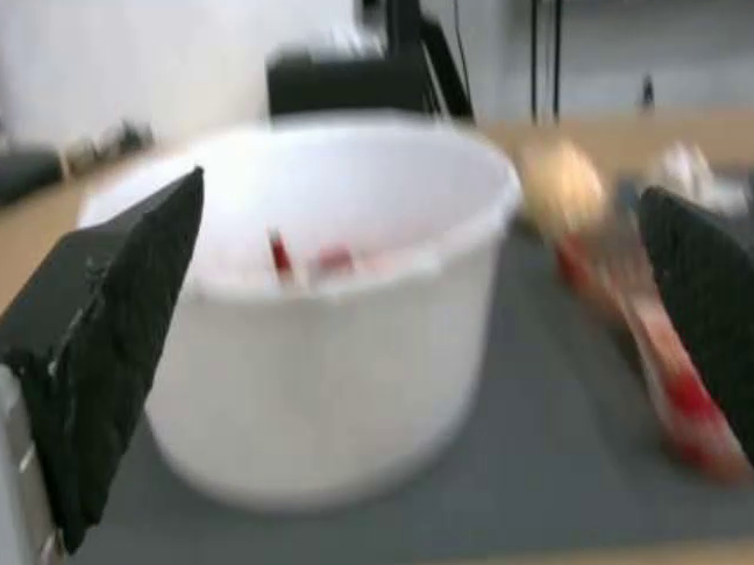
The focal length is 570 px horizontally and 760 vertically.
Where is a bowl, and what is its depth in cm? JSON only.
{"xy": [329, 297], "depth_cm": 22.9}
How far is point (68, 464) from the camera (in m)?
0.080
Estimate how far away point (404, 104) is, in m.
0.727
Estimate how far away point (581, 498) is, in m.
0.250
